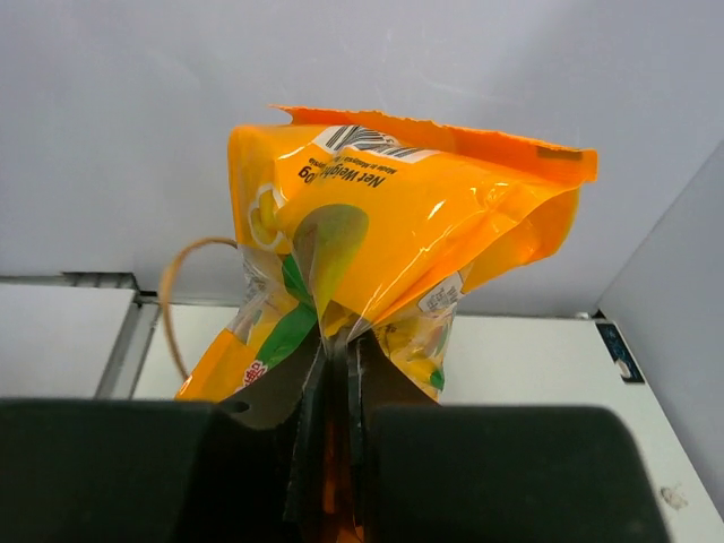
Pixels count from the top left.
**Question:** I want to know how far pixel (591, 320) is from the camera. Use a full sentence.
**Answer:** In this image, the depth of pixel (591, 320) is roughly 70.7 centimetres.

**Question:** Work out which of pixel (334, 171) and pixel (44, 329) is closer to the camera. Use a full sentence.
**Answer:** Between pixel (44, 329) and pixel (334, 171), the nearer to the camera turns out to be pixel (334, 171).

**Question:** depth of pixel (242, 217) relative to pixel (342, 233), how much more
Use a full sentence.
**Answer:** Along the optical axis, pixel (242, 217) is offset behind pixel (342, 233) by 2.4 centimetres.

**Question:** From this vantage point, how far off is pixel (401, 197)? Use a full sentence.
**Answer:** Relative to the camera, pixel (401, 197) sits at a depth of 11.0 centimetres.

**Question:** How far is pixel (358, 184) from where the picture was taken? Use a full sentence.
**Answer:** The estimated depth of pixel (358, 184) from the camera is 11.6 centimetres.

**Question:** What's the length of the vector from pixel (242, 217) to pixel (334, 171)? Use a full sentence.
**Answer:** A straight line from pixel (242, 217) to pixel (334, 171) would be 3.4 centimetres long.

